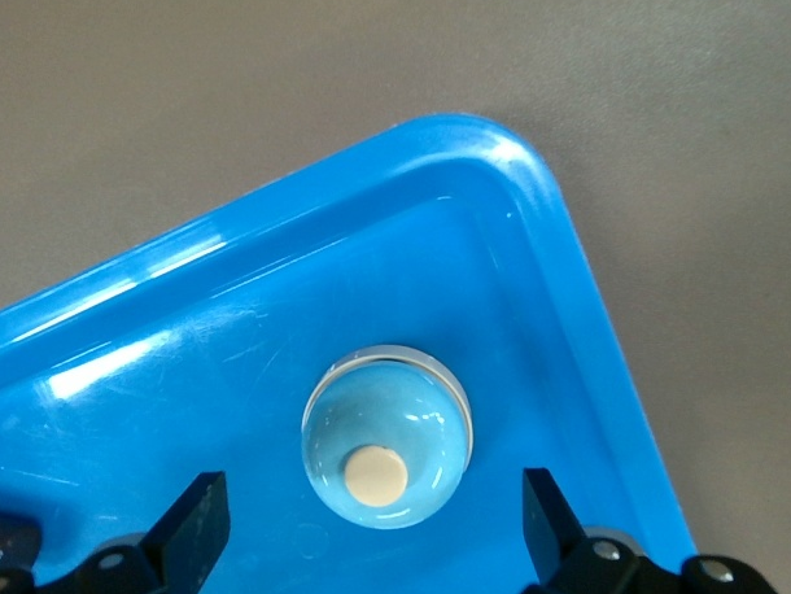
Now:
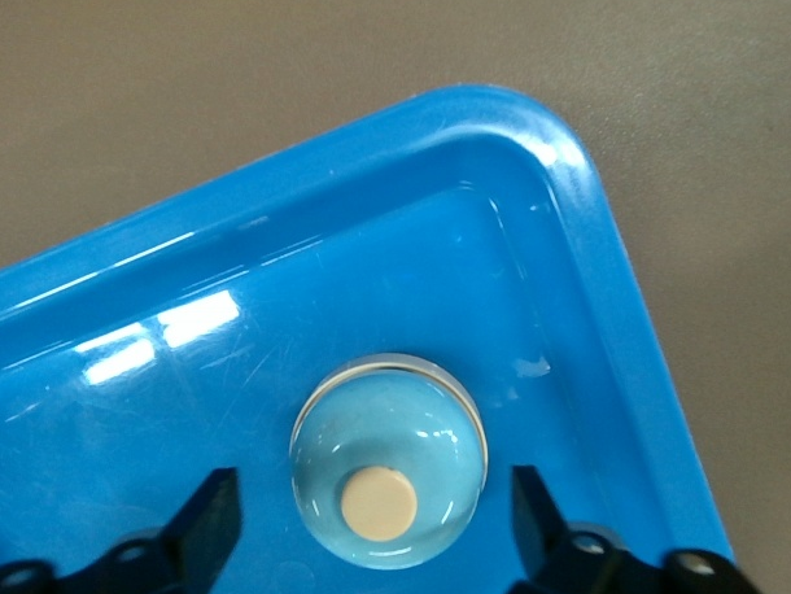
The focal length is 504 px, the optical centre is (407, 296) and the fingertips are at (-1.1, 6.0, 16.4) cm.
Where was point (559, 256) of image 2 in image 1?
[527, 259]
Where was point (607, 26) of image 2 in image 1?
[575, 42]
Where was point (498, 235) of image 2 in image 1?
[476, 238]
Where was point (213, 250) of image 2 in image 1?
[231, 262]
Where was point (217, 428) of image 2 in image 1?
[239, 412]
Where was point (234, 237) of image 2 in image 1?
[249, 249]
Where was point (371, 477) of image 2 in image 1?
[369, 454]
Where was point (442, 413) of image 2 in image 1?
[430, 398]
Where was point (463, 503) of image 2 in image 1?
[450, 472]
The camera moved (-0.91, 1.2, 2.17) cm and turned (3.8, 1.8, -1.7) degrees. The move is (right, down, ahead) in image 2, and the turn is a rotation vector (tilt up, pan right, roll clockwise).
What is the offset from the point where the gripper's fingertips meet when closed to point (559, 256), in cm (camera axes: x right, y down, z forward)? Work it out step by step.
In image 1: (527, 259)
Lens distortion: small
Without the rotation = (527, 259) rotated by (-3.8, -1.8, 1.7) degrees = (511, 296)
Parallax in x = 511 - 559 = -48 px
Pixels from centre = 511 - 407 = 104 px
Depth = (focal length * move right - pixels from centre * move ahead) / parallax = (504 * (-0.91) - 104 * 2.17) / (-48) = (-458.64 - 225.68) / (-48) = -684.32 / (-48) = 14.3 cm
Right of the camera = (x - centre x) * depth / focal length = (559 - 407) * 14.3 / 504 = 4.3 cm
Down from the camera = (y - centre y) * depth / focal length = (256 - 296) * 14.3 / 504 = -1.1 cm
Offset = (right, down, depth) - fingertips = (4.3, -1.1, 14.3) - (-1.1, 6.0, 16.4) = (5.4, -7.1, -2.1) cm
Would closing now pinch that exact spot? no
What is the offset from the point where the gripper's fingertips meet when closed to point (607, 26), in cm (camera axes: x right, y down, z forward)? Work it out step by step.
In image 1: (575, 42)
Lens distortion: small
Without the rotation = (575, 42) rotated by (-3.8, -1.8, 1.7) degrees = (560, 89)
Parallax in y = 89 - 26 = 63 px
Pixels from centre = 89 - 296 = -207 px
Depth = (focal length * move down - pixels from centre * move ahead) / parallax = (504 * 1.2 - (-207) * 2.17) / 63 = (604.8 - (-449.19)) / 63 = 1053.99 / 63 = 16.7 cm
Right of the camera ~ 6.7 cm
Down from the camera ~ -9.1 cm
Offset = (right, down, depth) - fingertips = (6.7, -9.1, 16.7) - (-1.1, 6.0, 16.4) = (7.8, -15.1, 0.3) cm
Would closing now pinch that exact spot? no
